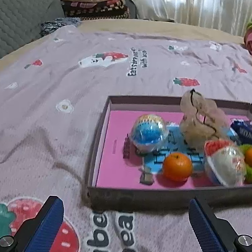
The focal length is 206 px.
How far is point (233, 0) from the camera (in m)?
2.085
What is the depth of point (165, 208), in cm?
22.0
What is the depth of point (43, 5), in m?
1.129
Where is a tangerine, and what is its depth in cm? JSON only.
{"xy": [176, 167], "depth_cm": 24.0}
